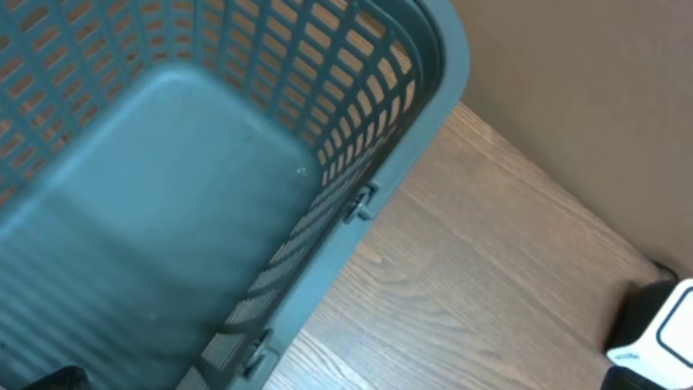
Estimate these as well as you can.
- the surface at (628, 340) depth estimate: 57.6 cm
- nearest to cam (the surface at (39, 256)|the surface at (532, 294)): The surface at (39, 256)
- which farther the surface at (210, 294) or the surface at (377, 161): The surface at (210, 294)
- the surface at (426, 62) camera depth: 34.4 cm
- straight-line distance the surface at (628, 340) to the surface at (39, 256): 66.3 cm
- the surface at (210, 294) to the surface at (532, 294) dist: 39.9 cm
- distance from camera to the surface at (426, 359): 54.6 cm
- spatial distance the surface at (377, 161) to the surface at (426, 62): 9.1 cm
